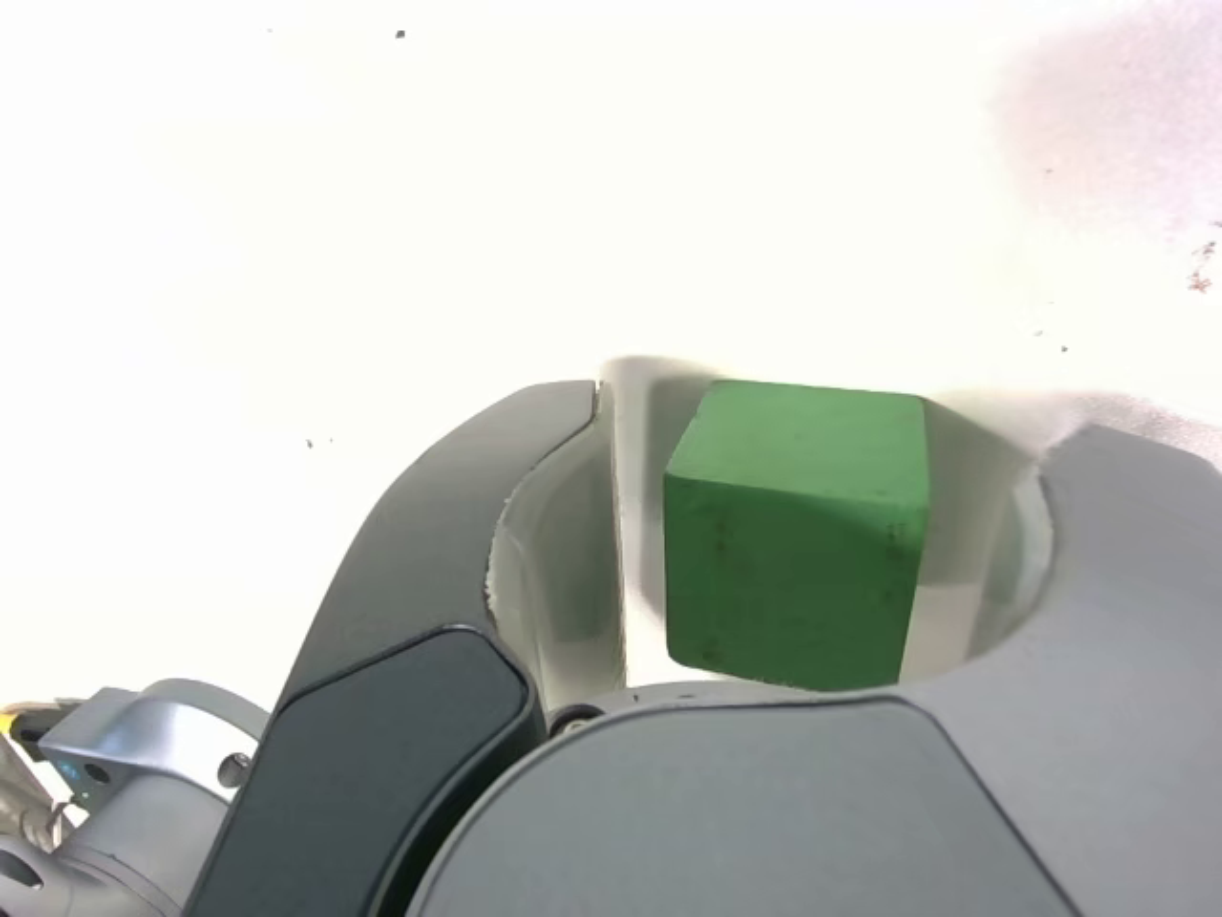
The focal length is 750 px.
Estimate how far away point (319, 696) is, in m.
0.070
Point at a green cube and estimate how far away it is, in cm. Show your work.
Position in the image: (795, 491)
Opposite edges: (664, 525), (921, 547)
Span in pixels = √((921 − 664)² + (547 − 525)²) = 258 px
Real span ≈ 3.8 cm
Distance = focal length × real span ÷ span in pixels = 750 × 3.8 ÷ 258 = 11.0 cm
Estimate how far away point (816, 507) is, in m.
0.108
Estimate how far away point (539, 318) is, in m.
0.153
